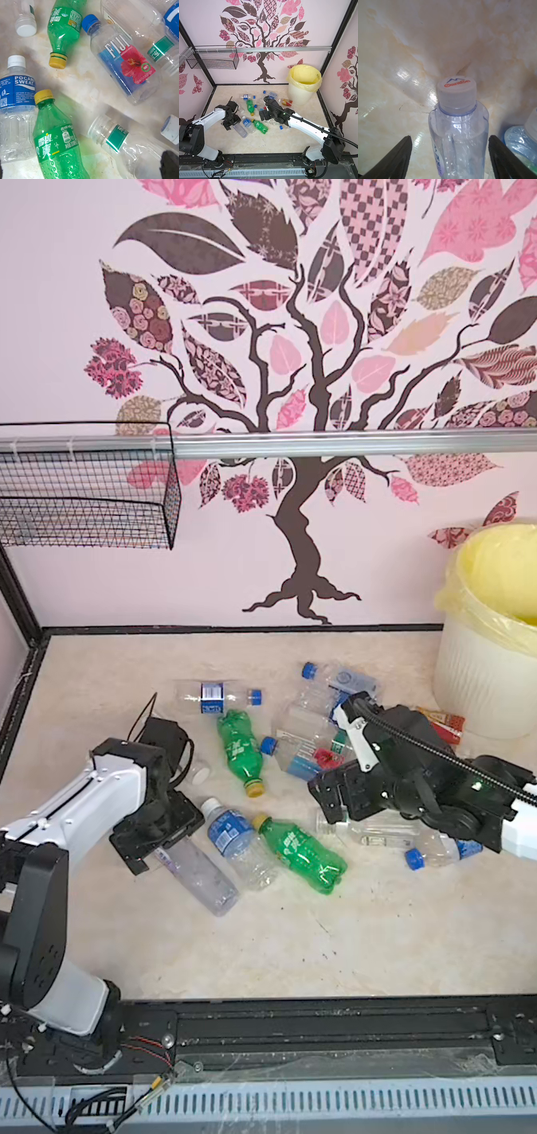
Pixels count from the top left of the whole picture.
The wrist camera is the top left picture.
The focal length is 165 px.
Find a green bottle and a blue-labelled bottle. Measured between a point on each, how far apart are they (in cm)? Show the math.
Green bottle: at (60, 156), depth ≈ 21.7 cm
Blue-labelled bottle: at (15, 105), depth ≈ 25.1 cm
Gap in the image plane ≈ 9.2 cm
Depth gap = 25.1 - 21.7 = 3.4 cm
Total distance = sqrt(gap in the image plane^2 + depth gap^2) = sqrt(9.2^2 + 3.4^2) = 9.8 cm
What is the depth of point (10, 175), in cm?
28.0
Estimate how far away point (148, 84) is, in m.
0.23
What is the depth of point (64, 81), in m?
0.31
